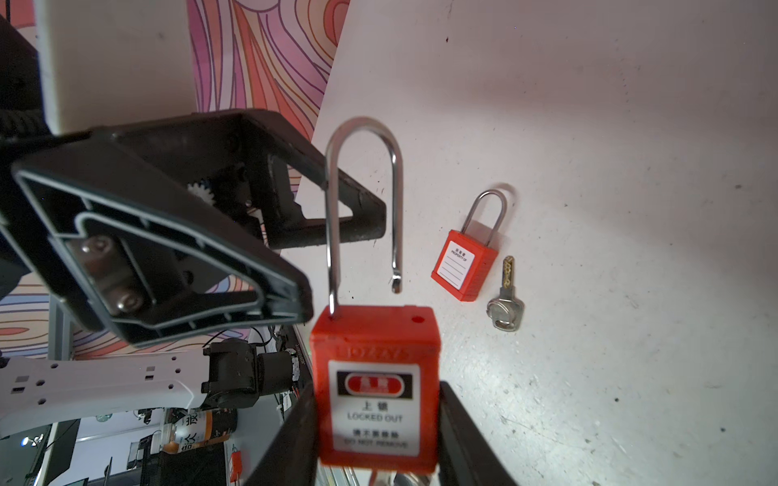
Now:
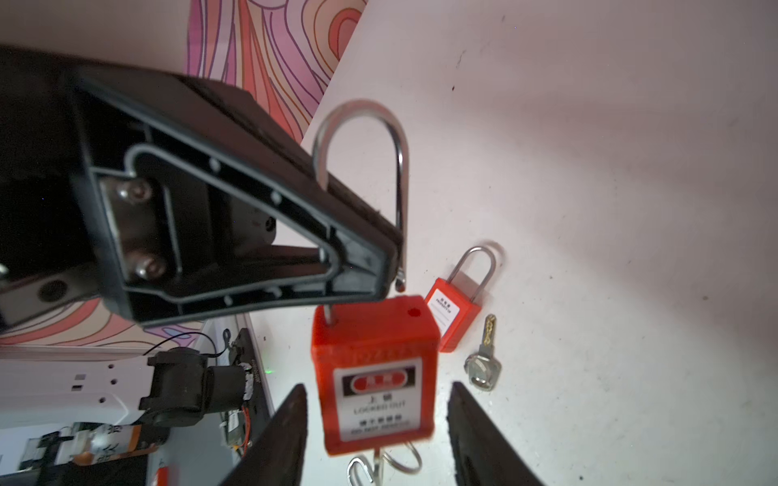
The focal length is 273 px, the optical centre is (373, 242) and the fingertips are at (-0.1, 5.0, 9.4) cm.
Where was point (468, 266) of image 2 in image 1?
[480, 214]
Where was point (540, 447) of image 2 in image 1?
[571, 376]
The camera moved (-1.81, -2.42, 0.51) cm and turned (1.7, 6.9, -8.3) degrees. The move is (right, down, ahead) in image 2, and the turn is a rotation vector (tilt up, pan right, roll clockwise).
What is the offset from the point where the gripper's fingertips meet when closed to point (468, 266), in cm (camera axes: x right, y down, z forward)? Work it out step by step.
Match in image 1: (480, 214)
Lens distortion: small, but non-square pixels can throw off triangulation
Depth ≈ 24.2 cm
Right of the camera = (x - centre x) × depth / focal length = (468 - 373) × 24.2 / 273 = 8.4 cm
Down from the camera = (y - centre y) × depth / focal length = (266 - 242) × 24.2 / 273 = 2.1 cm
Offset = (right, down, depth) - fingertips = (8.4, 2.1, 24.2) - (-0.1, 5.0, 9.4) = (8.5, -2.9, 14.8) cm
Between the fingers? no
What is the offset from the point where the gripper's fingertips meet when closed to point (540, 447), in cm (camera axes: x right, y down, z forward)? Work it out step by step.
Match in image 1: (571, 376)
Lens distortion: small, but non-square pixels can throw off triangulation
Depth ≈ 17.6 cm
Right of the camera ≈ 10.8 cm
Down from the camera ≈ 12.4 cm
Offset = (right, down, depth) - fingertips = (10.8, 12.4, 17.6) - (-0.1, 5.0, 9.4) = (10.9, 7.4, 8.2) cm
Between the fingers? no
